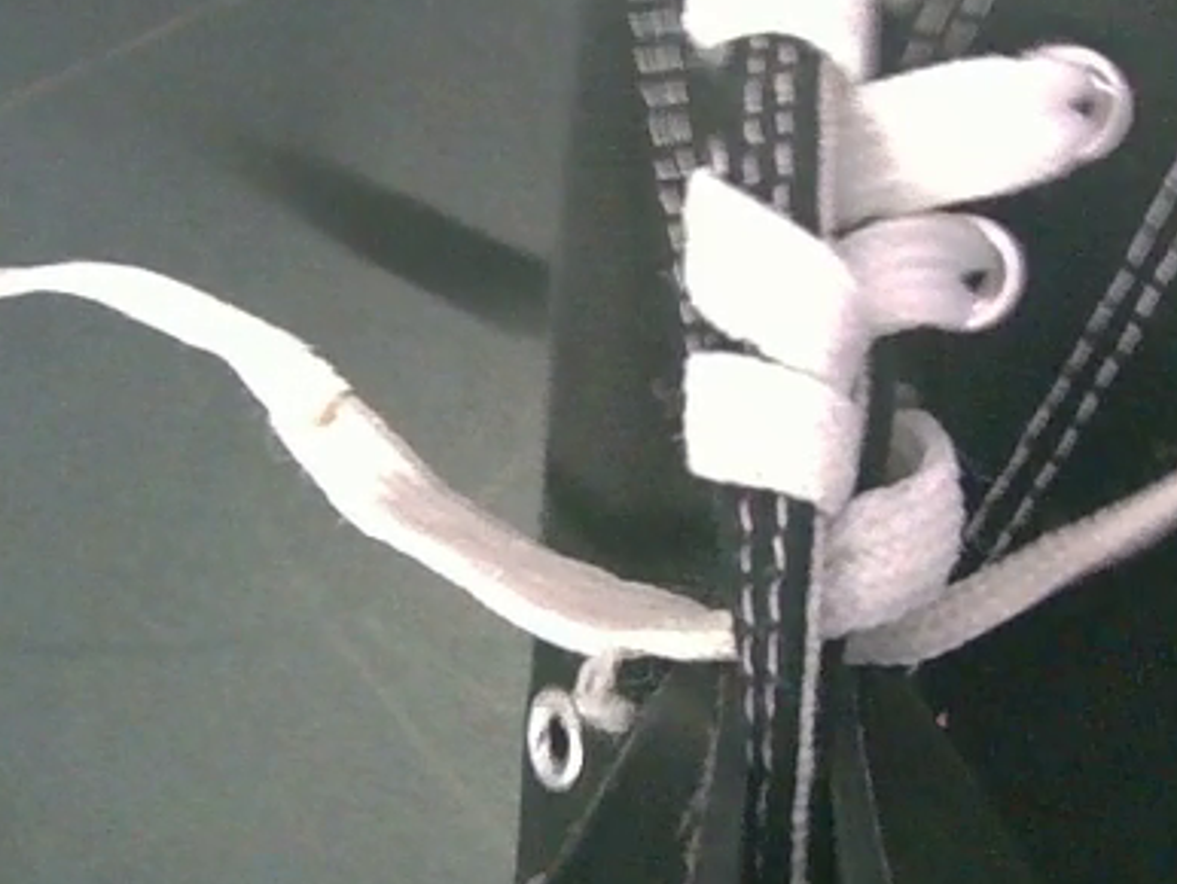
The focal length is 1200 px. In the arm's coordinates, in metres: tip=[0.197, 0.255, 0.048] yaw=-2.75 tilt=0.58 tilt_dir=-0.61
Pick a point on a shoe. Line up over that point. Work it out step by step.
Shoe: at (1074, 96)
Spot straight below the gripper: (909, 599)
Offset right in the picture ~ 0.022 m
Offset up in the picture ~ 0.050 m
Picture right, in the arm's axes = (cos(yaw), sin(yaw)) = (cos(-2.75), sin(-2.75)) = (-0.924, -0.382)
Picture up, in the arm's axes = (-sin(yaw), cos(yaw)) = (0.382, -0.924)
Move = offset right * picture right + offset up * picture up = 0.022 * (-0.924, -0.382) + 0.050 * (0.382, -0.924) = (-0.001, -0.055) m
Goal = tip + move = (0.197, 0.255) + (-0.001, -0.055) = (0.196, 0.200) m
Distance to move = sqrt((-0.001)**2 + (-0.055)**2) = 0.055 m
Already lined up (within 0.02 m)? 0.055 >= 0.02, so no
